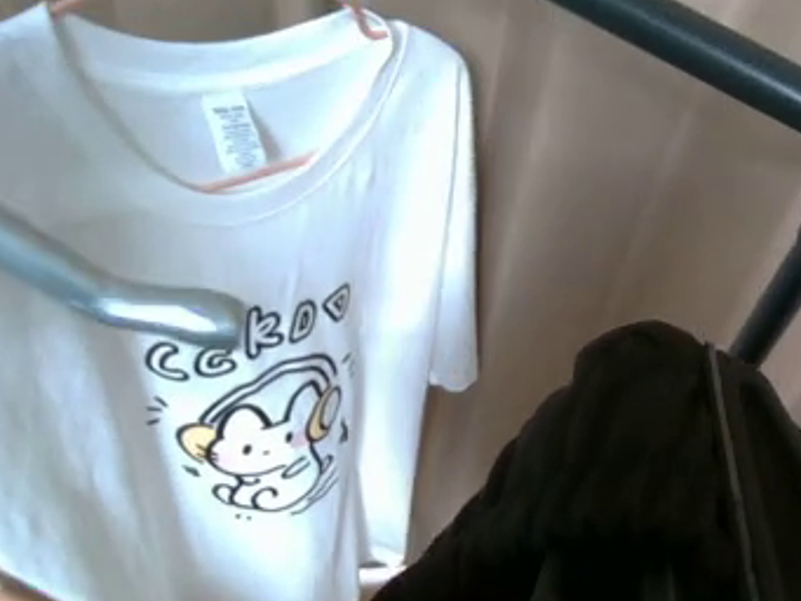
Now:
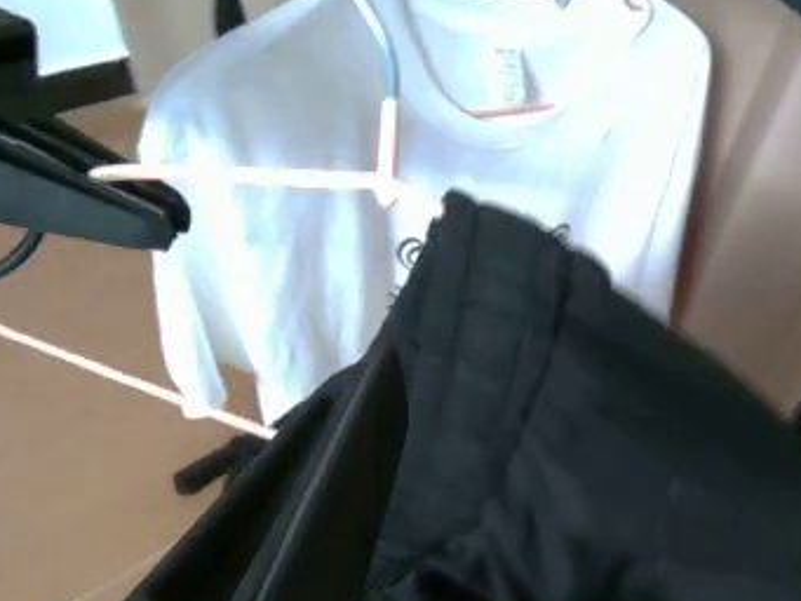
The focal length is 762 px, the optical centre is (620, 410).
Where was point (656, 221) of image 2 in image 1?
[444, 262]
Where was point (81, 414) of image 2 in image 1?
out of view
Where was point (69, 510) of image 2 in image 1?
out of view
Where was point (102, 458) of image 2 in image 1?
out of view
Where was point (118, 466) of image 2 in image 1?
out of view
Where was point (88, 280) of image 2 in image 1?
out of view
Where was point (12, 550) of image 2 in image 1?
out of view
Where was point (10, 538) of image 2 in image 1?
out of view
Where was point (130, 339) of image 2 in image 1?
out of view
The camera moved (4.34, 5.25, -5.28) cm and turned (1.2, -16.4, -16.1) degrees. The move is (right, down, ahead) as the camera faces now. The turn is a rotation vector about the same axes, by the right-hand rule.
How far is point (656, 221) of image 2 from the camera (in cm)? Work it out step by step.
Match in image 1: (444, 262)
Lens distortion: small
With the camera's turn undone = (444, 262) rotated by (-1.2, 16.4, 16.1) degrees = (707, 269)
Parallax in x = 707 - 656 = 51 px
Pixels from centre = 707 - 620 = 87 px
Depth = (focal length * move right - pixels from centre * move ahead) / parallax = (762 * 4.34 - 87 * (-5.28)) / 51 = (3307.08 - (-459.36)) / 51 = 3766.44 / 51 = 73.9 cm
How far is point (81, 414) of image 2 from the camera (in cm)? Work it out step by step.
Match in image 1: out of view, so can't triangulate
Depth by eye ≈ 133.5 cm
